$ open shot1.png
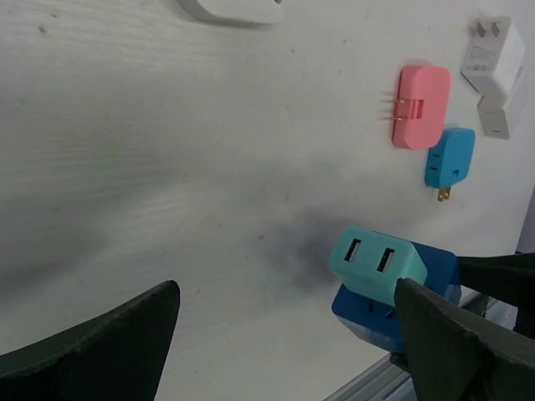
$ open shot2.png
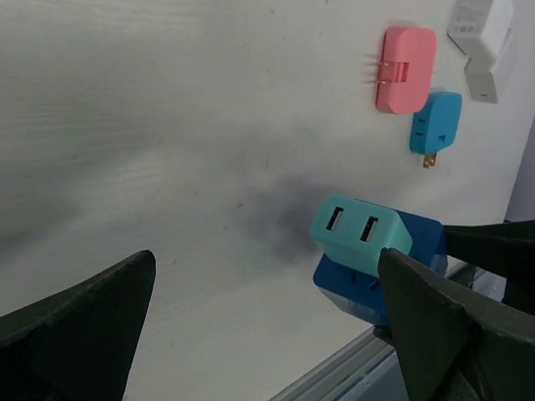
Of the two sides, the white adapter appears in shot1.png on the right.
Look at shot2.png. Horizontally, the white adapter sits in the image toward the right.
